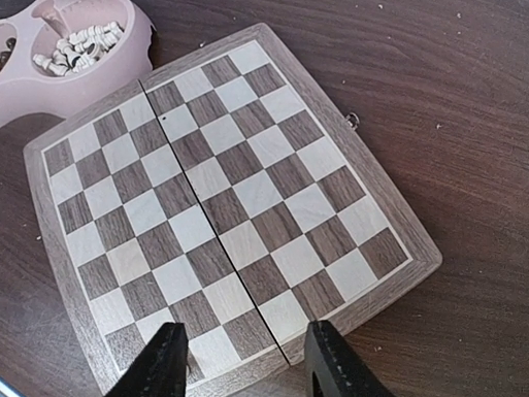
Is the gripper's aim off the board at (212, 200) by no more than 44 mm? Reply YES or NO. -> NO.
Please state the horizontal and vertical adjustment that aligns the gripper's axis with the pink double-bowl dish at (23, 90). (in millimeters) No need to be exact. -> Left: 242 mm / up: 16 mm.
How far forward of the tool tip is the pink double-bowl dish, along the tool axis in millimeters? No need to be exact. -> About 268 mm.
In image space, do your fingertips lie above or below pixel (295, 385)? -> Above.
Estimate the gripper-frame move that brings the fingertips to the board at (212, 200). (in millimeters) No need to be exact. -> Left: 24 mm / down: 58 mm / forward: 172 mm.
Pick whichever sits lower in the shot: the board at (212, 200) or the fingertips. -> The fingertips.
